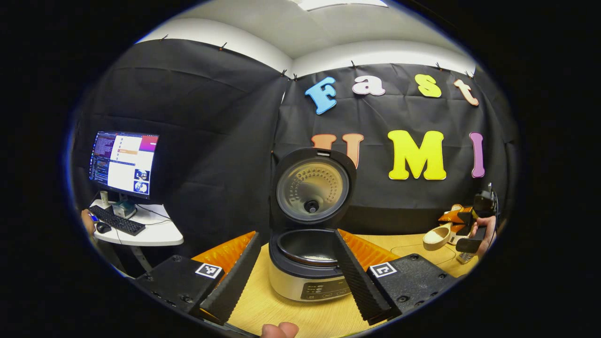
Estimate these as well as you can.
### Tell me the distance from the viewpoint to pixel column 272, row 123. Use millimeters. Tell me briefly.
Measured from the camera, pixel column 272, row 123 is 1024 mm away.

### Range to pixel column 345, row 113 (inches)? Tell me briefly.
In camera coordinates, pixel column 345, row 113 has a depth of 32.9 in.

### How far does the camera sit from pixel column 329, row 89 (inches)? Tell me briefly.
From where the picture was taken, pixel column 329, row 89 is about 35.6 in away.

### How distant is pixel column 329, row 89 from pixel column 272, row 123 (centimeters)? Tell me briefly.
The Euclidean distance from pixel column 272, row 123 to pixel column 329, row 89 measures 51.0 cm.

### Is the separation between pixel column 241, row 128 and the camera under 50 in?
yep

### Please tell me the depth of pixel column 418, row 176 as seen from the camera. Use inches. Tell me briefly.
The range from the camera to pixel column 418, row 176 is 21.7 in.

